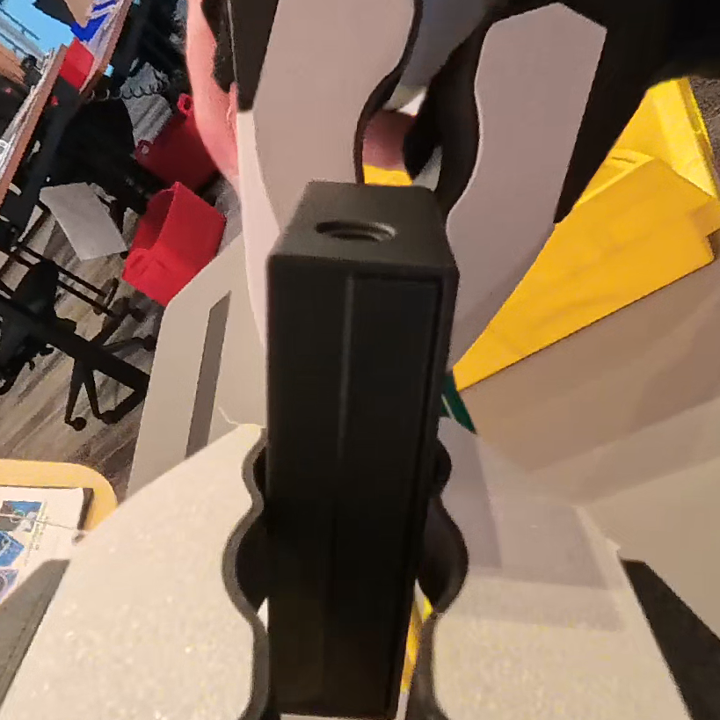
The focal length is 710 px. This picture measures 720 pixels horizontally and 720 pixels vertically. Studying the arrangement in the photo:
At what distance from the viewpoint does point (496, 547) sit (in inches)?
3.62

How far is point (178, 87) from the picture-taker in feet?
13.80

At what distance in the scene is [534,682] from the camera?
2.79 inches

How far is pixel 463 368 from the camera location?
1.739 ft

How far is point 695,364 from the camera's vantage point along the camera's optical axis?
42.4cm

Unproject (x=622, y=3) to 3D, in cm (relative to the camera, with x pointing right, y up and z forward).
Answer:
(5.5, 7.1, 16.5)

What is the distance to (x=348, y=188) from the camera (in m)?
0.12

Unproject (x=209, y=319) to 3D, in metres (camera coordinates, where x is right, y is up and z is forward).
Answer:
(-0.209, 0.045, 1.008)

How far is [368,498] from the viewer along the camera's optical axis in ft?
0.34

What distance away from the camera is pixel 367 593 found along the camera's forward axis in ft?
0.35

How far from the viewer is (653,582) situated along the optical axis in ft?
0.28
